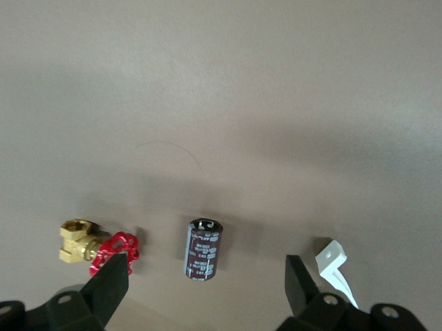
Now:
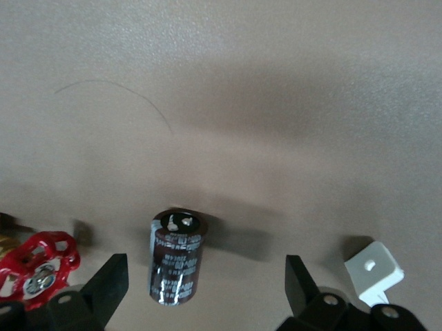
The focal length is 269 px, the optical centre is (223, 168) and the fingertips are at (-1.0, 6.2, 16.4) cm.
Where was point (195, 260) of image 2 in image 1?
[215, 249]
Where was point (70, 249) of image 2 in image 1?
[134, 245]
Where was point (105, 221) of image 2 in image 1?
[156, 227]
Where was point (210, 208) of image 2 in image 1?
[225, 218]
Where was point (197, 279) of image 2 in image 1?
[216, 263]
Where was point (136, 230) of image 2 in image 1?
[176, 233]
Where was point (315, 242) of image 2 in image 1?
[294, 241]
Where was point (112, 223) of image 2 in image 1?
[161, 228]
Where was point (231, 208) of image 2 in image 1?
[238, 218]
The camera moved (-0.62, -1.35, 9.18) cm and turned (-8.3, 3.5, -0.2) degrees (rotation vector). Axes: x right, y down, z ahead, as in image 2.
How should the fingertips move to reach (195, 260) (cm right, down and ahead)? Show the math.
Same point in image 1: (215, 249)
Lens distortion: small
With the camera's turn undone = (215, 249) rotated by (8.3, -3.5, 0.2) degrees = (199, 208)
Parallax in y = 208 − 260 = -52 px
Pixels from centre = 208 − 168 = 40 px
Depth = (focal length × move down − pixels from centre × move ahead) ÷ parallax = (269 × (-1.35) − 40 × 9.18) ÷ (-52) = (-363.15 − 367.2) ÷ (-52) = -730.35 ÷ (-52) = 14.0 cm
Right of the camera = (x − centre x) × depth ÷ focal length = (195 − 223) × 14.0 ÷ 269 = -1.5 cm
Down from the camera = (y − centre y) × depth ÷ focal length = (260 − 168) × 14.0 ÷ 269 = 4.8 cm
Offset = (right, down, depth) − fingertips = (-1.5, 4.8, 14.0) − (-1.0, 6.2, 16.4) = (-0.5, -1.4, -2.4) cm
Between the fingers? maybe
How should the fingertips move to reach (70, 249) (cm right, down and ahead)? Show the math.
Same point in image 1: (134, 245)
Lens distortion: small
With the camera's turn undone = (134, 245) rotated by (8.3, -3.5, 0.2) degrees = (118, 205)
Parallax in x = 118 − 70 = 48 px
Pixels from centre = 118 − 223 = -105 px
Depth = (focal length × move right − pixels from centre × move ahead) ÷ parallax = (269 × (-0.62) − (-105) × 9.18) ÷ 48 = (-166.78 − (-963.9)) ÷ 48 = 797.12 ÷ 48 = 16.6 cm
Right of the camera = (x − centre x) × depth ÷ focal length = (70 − 223) × 16.6 ÷ 269 = -9.4 cm
Down from the camera = (y − centre y) × depth ÷ focal length = (249 − 168) × 16.6 ÷ 269 = 5.0 cm
Offset = (right, down, depth) − fingertips = (-9.4, 5.0, 16.6) − (-1.0, 6.2, 16.4) = (-8.4, -1.2, 0.2) cm
Between the fingers? no
